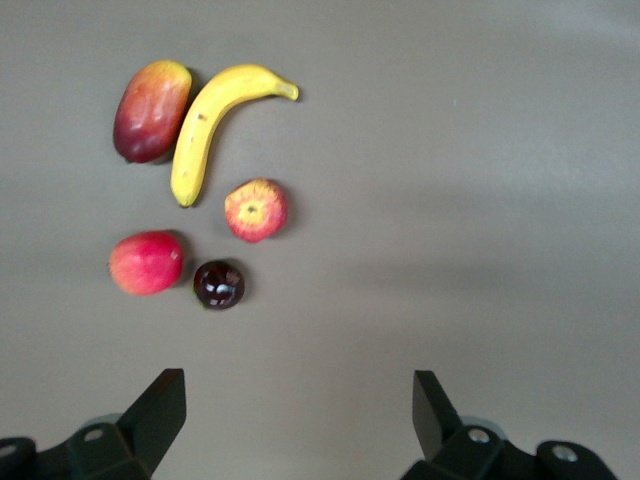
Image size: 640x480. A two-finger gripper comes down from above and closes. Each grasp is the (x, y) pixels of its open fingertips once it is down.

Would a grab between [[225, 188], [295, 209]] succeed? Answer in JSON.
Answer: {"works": true}

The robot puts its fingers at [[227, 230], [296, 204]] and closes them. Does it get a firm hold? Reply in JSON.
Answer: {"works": true}

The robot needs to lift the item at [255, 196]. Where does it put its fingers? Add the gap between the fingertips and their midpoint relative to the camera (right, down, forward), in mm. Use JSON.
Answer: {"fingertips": [[242, 174], [274, 243]], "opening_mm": 86, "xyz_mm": [-74, -40, 444]}

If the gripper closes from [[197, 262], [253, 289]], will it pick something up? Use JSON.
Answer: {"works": true}

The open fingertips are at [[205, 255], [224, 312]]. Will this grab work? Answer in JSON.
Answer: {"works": true}

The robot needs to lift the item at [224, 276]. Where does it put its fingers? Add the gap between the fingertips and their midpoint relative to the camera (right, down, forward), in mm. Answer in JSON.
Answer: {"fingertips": [[198, 257], [245, 305]], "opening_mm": 82, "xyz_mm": [-124, 46, 475]}

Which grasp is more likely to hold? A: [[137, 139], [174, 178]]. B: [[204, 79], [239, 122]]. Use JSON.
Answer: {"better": "B", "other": "finger_hits_object"}

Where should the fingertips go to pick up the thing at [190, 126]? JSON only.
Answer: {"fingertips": [[177, 107], [243, 130]]}

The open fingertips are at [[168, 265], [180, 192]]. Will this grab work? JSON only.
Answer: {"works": false, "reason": "finger_hits_object"}

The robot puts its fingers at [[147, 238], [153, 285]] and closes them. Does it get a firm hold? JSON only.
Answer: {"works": false, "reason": "too_narrow"}

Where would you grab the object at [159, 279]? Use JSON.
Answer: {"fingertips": [[131, 228], [167, 296]]}

